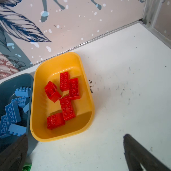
Input: how far left-right is the yellow plastic tub at 43,83 relative to the hand
Output: 114 mm left
